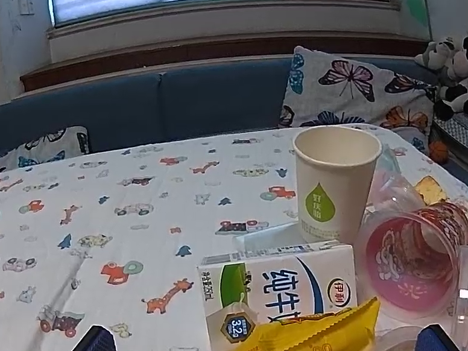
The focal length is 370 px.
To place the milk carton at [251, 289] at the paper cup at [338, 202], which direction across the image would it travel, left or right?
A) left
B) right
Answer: B)
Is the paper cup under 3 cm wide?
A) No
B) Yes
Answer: A)
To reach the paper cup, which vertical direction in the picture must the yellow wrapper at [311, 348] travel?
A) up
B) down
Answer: A)
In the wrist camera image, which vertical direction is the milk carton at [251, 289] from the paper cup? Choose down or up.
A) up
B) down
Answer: B)
